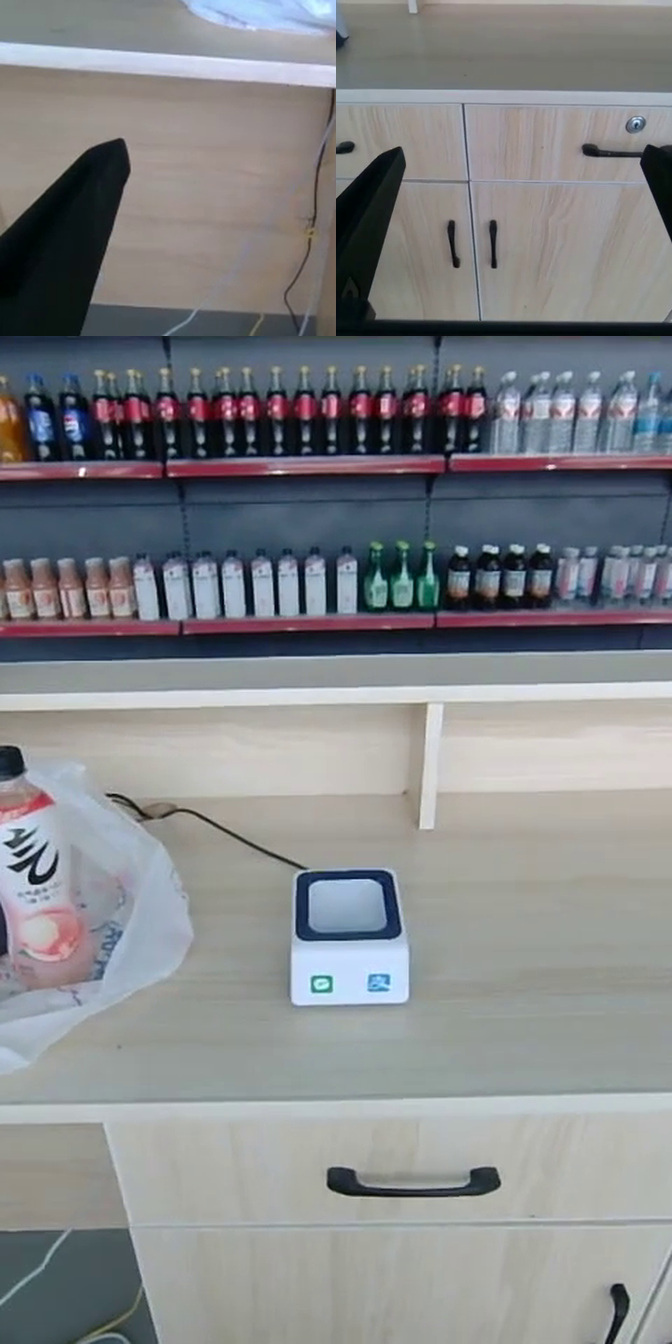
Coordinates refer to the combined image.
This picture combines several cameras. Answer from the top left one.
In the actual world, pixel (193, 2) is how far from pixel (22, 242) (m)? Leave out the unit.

0.378

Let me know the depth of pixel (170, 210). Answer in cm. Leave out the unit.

111.7

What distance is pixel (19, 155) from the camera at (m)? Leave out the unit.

1.101

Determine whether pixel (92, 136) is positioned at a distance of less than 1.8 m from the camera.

Yes.

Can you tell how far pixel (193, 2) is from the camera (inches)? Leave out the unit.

17.2

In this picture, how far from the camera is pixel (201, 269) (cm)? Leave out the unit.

121.8

